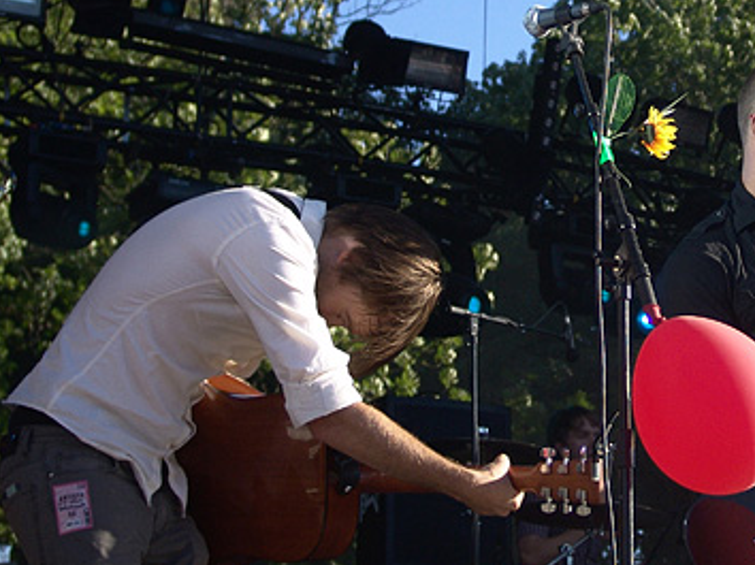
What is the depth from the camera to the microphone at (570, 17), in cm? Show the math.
Opposite edges: (526, 30), (605, 4)
Real size across the line of sight ≈ 22.3 cm
Size in pixels = √((605 − 526)² + (30 − 4)²) = 83 px
Focal length ≈ 1430 px
Depth = focal length × real size ÷ size in pixels = 1430 × 22.3 ÷ 83 = 384.2 cm
